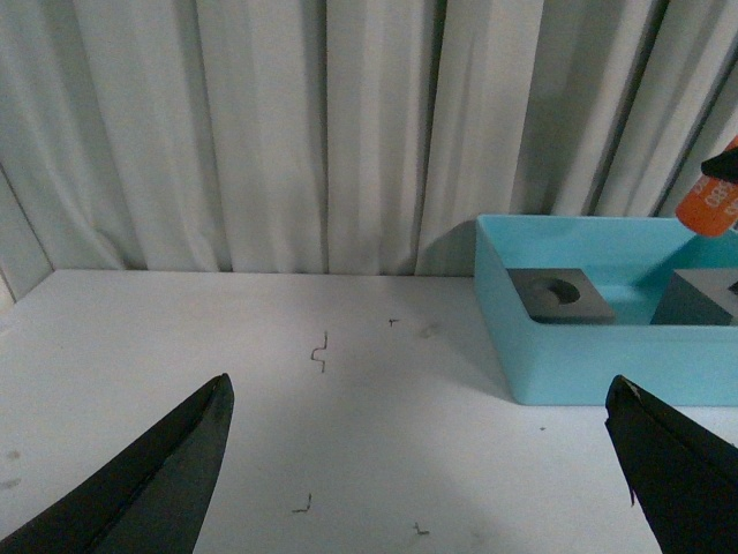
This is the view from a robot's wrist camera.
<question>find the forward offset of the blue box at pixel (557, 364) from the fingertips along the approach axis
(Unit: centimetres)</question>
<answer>24.2 cm</answer>
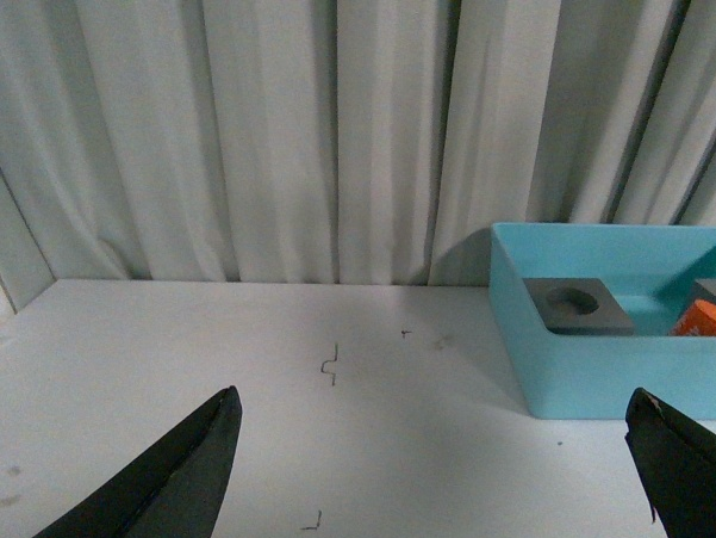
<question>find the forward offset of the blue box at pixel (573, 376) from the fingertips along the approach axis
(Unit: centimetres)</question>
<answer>24.3 cm</answer>
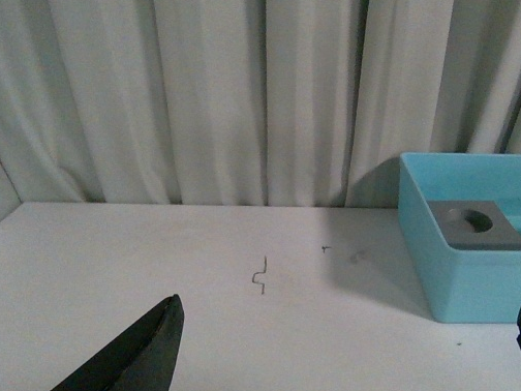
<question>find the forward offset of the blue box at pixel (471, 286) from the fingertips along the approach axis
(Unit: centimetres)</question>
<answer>24.3 cm</answer>
